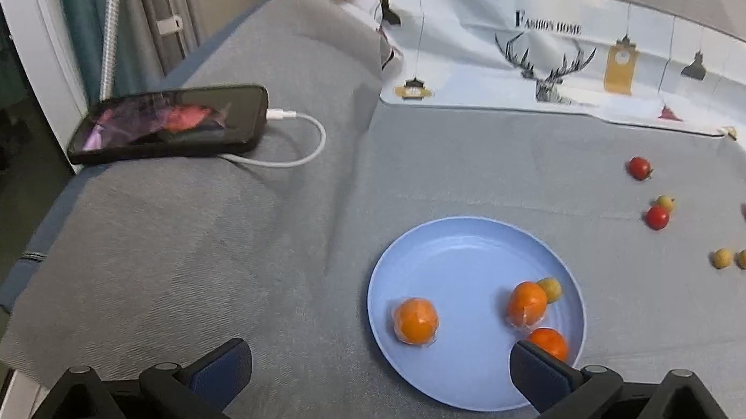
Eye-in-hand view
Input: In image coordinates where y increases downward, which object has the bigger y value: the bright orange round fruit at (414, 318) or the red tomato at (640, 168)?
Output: the bright orange round fruit
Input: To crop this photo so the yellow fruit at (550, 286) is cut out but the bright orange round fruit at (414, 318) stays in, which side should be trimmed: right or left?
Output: right
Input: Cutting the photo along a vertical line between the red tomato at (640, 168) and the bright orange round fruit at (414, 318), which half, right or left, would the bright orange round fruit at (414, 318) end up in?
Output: left
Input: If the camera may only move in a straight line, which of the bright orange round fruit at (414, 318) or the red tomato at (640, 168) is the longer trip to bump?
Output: the red tomato
